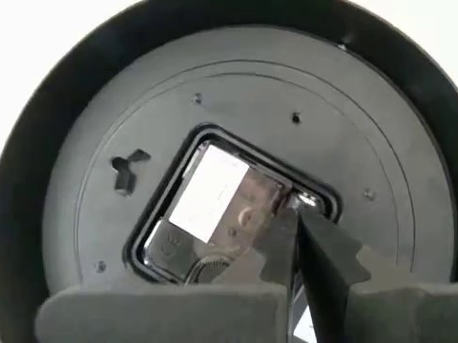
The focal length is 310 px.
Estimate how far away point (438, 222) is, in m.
0.129
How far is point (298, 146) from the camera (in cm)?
13.0
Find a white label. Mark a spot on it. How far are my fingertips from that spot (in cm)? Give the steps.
Where the fingertips would meet: at (301, 225), depth ≈ 10.9 cm
White label: at (220, 171), depth ≈ 12.6 cm
Ahead = object depth − fingertip depth = 12.6 − 10.9 = 1.7 cm
Right of the fingertips ≈ -3.1 cm
Down from the fingertips ≈ -1.9 cm
Distance = √(ahead² + right² + down²) = √(1.7² + (-3.1)² + (-1.9)²) = 4.0 cm
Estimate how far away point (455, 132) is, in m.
0.133
